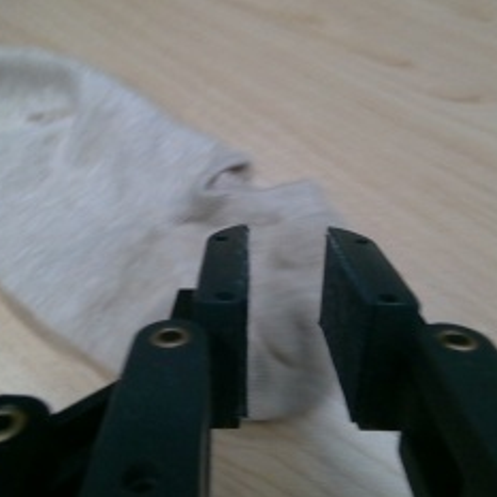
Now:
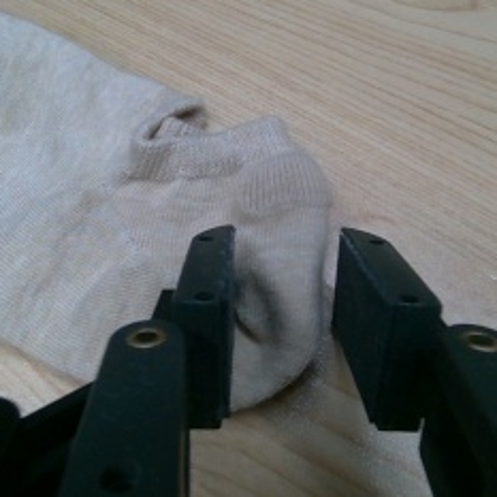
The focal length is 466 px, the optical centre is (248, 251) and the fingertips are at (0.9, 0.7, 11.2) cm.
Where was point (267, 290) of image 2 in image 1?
[302, 326]
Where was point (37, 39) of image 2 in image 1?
[113, 92]
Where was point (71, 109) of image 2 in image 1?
[138, 155]
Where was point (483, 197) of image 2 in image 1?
[475, 262]
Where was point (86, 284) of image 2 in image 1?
[147, 305]
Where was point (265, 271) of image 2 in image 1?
[302, 310]
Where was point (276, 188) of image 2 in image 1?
[311, 242]
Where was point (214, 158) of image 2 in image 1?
[261, 210]
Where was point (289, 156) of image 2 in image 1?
[322, 215]
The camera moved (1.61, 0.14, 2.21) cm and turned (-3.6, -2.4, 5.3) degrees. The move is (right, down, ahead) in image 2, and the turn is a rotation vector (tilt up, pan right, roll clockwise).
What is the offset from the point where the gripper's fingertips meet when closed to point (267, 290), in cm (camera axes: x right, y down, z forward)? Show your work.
Same point in image 1: (302, 326)
Lens distortion: small
Corrected for the turn = (302, 326) rotated by (3.6, 2.4, -5.3) degrees = (327, 290)
Shift in x = 327 - 267 = 60 px
Pixels from centre = 327 - 248 = 79 px
Depth = (focal length · move right - pixels from centre · move ahead) / shift = (466 · 1.61 - 79 · 2.21) / 60 = (750.26 - 174.59) / 60 = 575.67 / 60 = 9.6 cm
Right of the camera = (x - centre x) · depth / focal length = (267 - 248) · 9.6 / 466 = 0.4 cm
Down from the camera = (y - centre y) · depth / focal length = (290 - 251) · 9.6 / 466 = 0.8 cm
Offset = (right, down, depth) - fingertips = (0.4, 0.8, 9.6) - (0.9, 0.7, 11.2) = (-0.5, 0.1, -1.6) cm
Would the fingertips close on that exact spot? yes
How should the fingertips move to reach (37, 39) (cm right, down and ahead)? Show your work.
Same point in image 1: (113, 92)
Lens distortion: small
Corrected for the turn = (113, 92) rotated by (3.6, 2.4, -5.3) degrees = (116, 73)
Shift in x = 116 - 37 = 79 px
Pixels from centre = 116 - 248 = -132 px
Depth = (focal length · move right - pixels from centre · move ahead) / shift = (466 · 1.61 - (-132) · 2.21) / 79 = (750.26 - (-291.72)) / 79 = 1041.98 / 79 = 13.2 cm
Right of the camera ≈ -6.1 cm
Down from the camera ≈ -6.1 cm
Offset = (right, down, depth) - fingertips = (-6.1, -6.1, 13.2) - (0.9, 0.7, 11.2) = (-7.0, -6.8, 2.0) cm
Would the fingertips close on that exact spot? no
